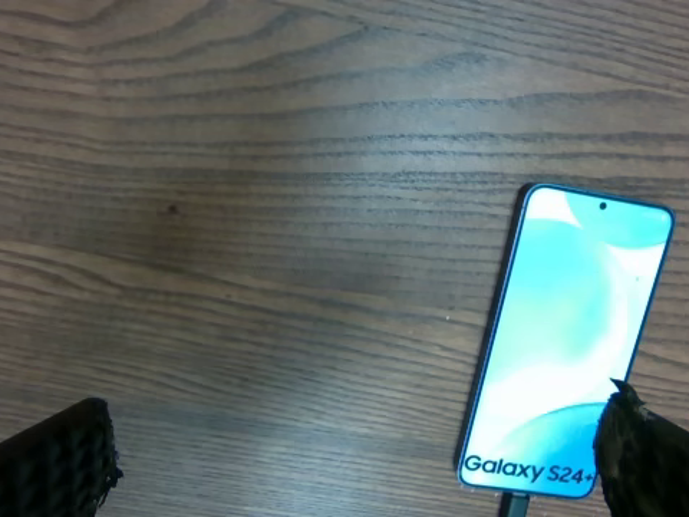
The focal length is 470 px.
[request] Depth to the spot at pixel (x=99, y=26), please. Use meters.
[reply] 0.195 m
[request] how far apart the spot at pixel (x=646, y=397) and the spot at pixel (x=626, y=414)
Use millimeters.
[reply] 206 mm
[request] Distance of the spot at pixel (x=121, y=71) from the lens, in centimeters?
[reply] 19.9 cm
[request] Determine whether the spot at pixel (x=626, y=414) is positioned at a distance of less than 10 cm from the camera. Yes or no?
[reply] Yes
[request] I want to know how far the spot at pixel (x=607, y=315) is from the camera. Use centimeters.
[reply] 22.7 cm
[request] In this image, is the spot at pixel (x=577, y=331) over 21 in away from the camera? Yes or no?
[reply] No
